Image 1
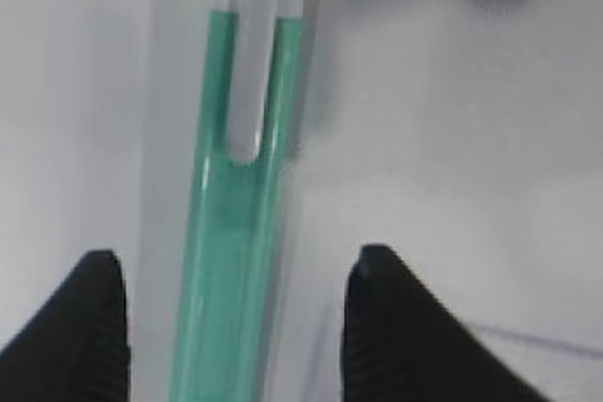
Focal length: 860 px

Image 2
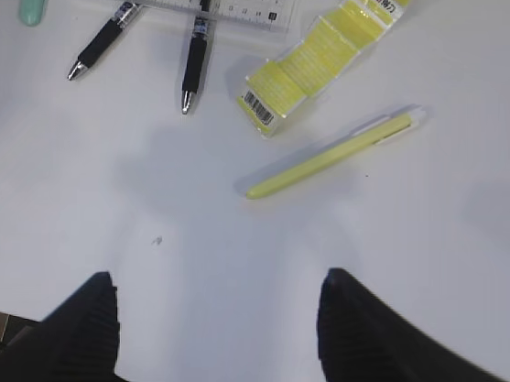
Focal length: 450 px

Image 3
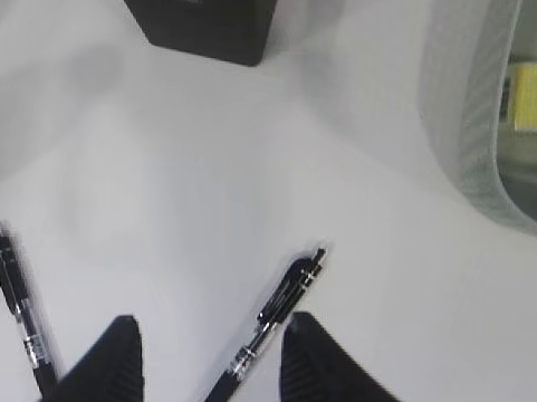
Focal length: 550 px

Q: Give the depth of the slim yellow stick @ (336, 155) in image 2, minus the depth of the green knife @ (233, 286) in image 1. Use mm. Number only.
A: 143
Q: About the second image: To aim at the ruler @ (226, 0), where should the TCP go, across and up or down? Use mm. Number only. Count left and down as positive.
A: (-13, -62)
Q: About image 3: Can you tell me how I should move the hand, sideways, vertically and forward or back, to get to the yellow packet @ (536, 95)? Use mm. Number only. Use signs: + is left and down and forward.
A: (-179, -9, 192)
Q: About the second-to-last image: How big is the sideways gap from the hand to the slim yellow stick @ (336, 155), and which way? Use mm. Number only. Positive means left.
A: -83
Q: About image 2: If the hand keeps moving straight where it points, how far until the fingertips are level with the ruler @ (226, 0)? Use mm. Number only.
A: 247
